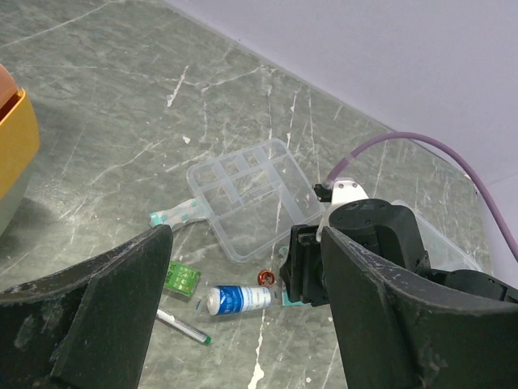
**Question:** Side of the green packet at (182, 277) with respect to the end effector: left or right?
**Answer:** Should be left.

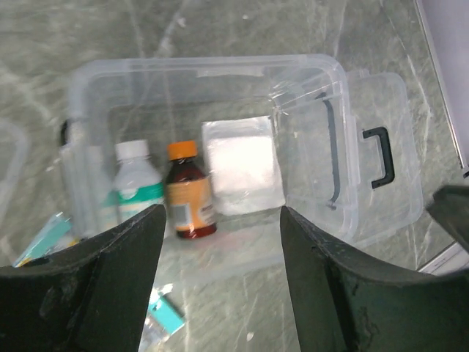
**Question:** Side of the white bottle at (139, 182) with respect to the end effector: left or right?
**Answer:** Should be left.

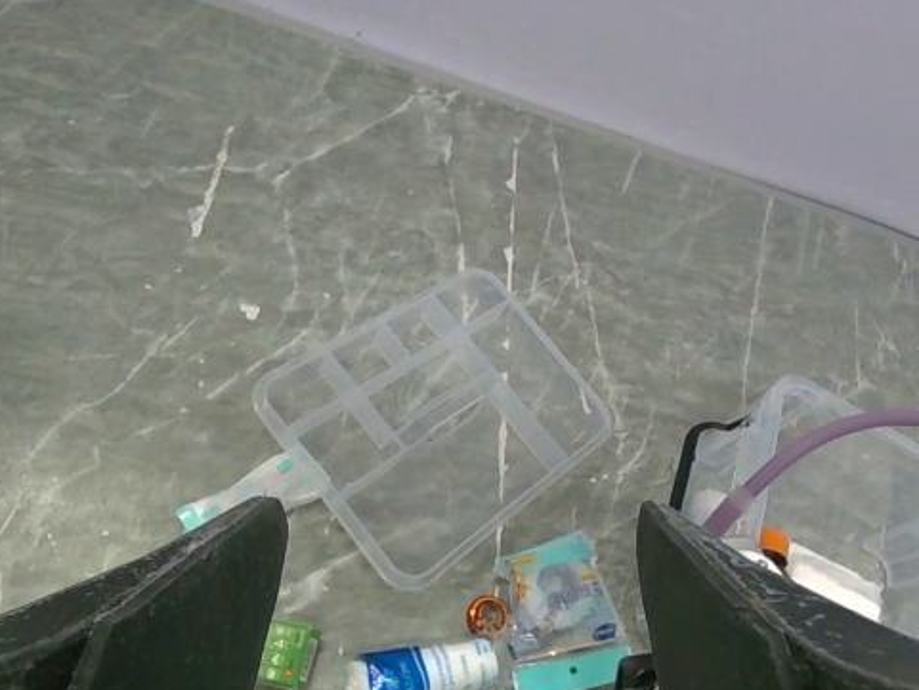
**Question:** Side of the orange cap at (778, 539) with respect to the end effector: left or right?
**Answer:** Should be right.

